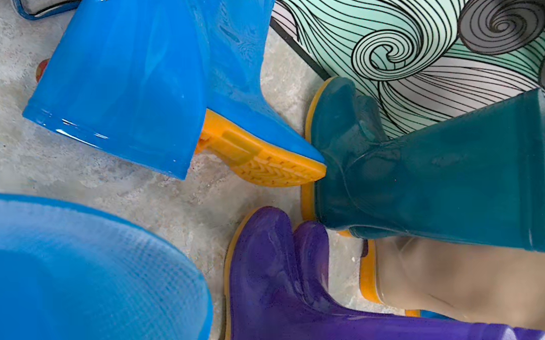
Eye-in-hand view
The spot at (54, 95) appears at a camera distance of 11.1 inches.
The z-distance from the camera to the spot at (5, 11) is 11.5 inches.
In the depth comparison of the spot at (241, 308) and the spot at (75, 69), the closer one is the spot at (75, 69).
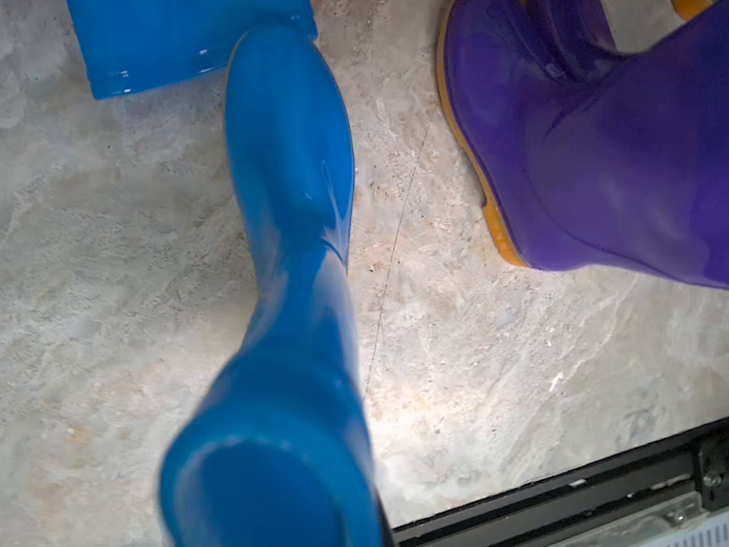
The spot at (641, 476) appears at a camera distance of 18.0 inches.
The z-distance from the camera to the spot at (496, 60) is 13.5 inches.
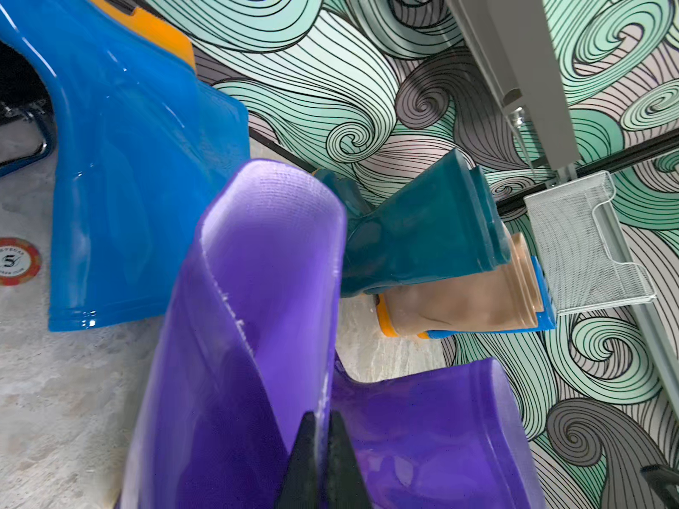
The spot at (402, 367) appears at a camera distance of 24.9 inches.
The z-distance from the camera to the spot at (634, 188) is 27.2 inches.
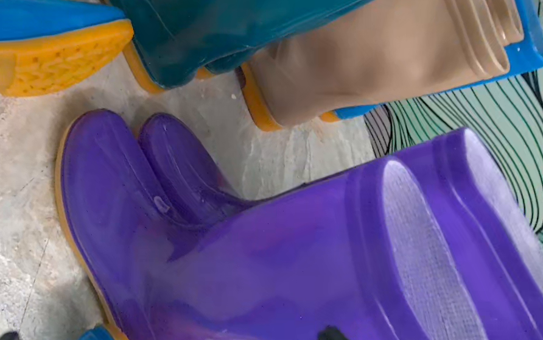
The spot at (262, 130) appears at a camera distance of 22.4 inches.
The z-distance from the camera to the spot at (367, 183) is 8.2 inches.
